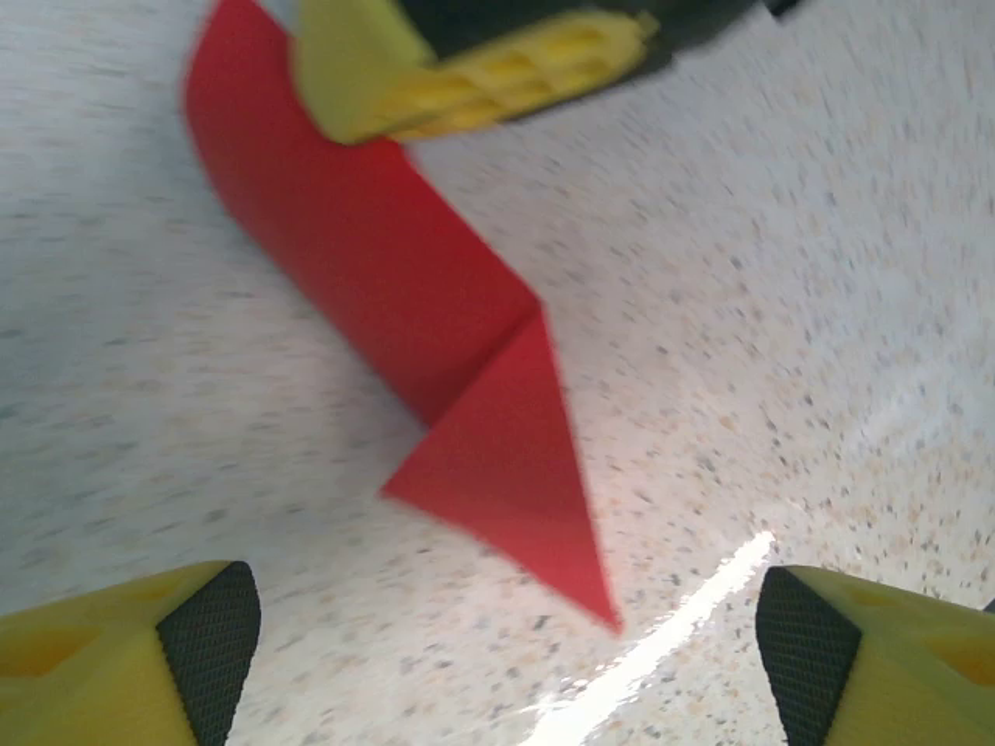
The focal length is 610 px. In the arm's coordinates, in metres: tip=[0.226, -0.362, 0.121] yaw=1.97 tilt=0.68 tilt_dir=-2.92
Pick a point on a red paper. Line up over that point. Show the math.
Red paper: pixel (432, 310)
Going straight down, the gripper lands at: (459, 539)
Gap right in the picture ~ -0.012 m
Gap up in the picture ~ 0.054 m
Picture right, in the arm's axes = (cos(yaw), sin(yaw)) = (cos(1.97), sin(1.97)) = (-0.389, 0.921)
Picture up, in the arm's axes = (-sin(yaw), cos(yaw)) = (-0.921, -0.389)
Move = gap right * picture right + gap up * picture up = -0.012 * (-0.389, 0.921) + 0.054 * (-0.921, -0.389) = (-0.045, -0.032) m
Goal = tip + move = (0.226, -0.362) + (-0.045, -0.032) = (0.181, -0.394) m
Length of the move = sqrt((-0.045)**2 + (-0.032)**2) = 0.055 m
Lined up before moving (within 0.02 m)? 0.055 >= 0.02, so no
